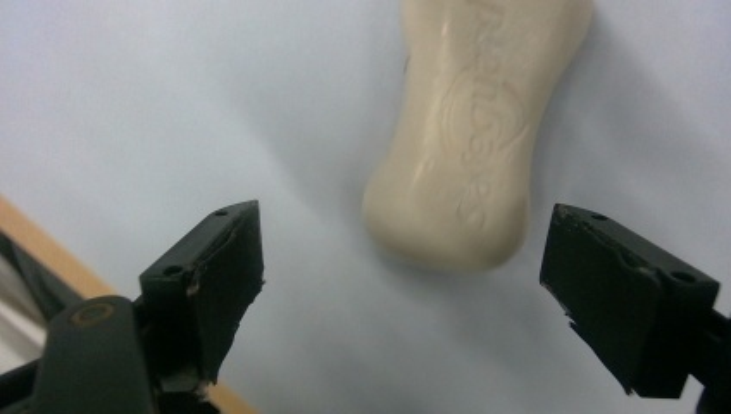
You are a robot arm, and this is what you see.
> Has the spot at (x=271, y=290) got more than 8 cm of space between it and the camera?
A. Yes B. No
A
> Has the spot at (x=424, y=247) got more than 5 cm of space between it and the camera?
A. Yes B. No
A
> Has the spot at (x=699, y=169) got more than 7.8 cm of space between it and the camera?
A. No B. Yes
B
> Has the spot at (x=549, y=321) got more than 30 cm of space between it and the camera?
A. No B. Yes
A
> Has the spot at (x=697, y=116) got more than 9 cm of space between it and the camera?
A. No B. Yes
B
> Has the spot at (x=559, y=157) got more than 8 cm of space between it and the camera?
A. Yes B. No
A
